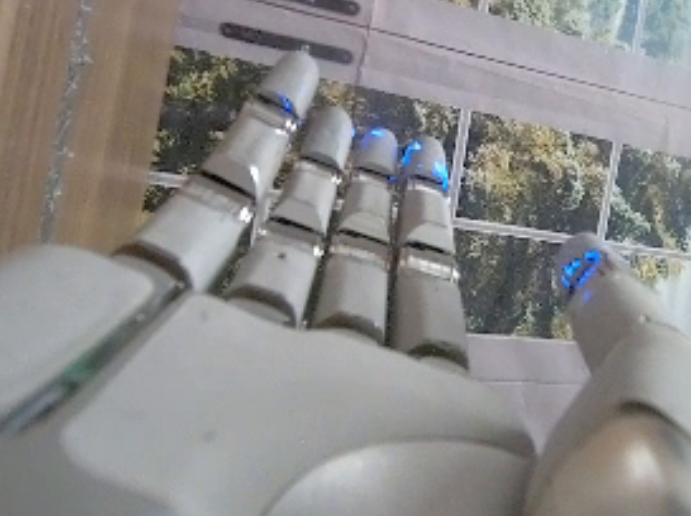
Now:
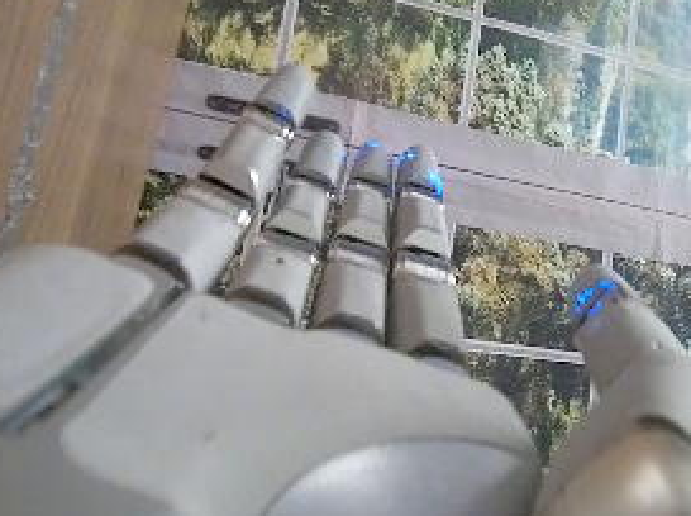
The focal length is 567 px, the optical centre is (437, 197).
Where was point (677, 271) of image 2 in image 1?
[682, 164]
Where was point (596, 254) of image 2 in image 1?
[606, 144]
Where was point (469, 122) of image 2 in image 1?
[489, 7]
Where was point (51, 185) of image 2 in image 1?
[100, 52]
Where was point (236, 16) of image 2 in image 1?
out of view
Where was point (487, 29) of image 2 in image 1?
out of view
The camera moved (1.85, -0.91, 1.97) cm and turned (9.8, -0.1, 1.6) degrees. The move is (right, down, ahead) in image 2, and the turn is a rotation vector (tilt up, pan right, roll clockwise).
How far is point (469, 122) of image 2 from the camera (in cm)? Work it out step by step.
In image 1: (489, 7)
Lens distortion: small, but non-square pixels can throw off triangulation
Depth ~ 61.5 cm
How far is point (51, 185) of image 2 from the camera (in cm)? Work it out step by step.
In image 1: (100, 52)
Lens distortion: small, but non-square pixels can throw off triangulation
Depth ~ 30.1 cm
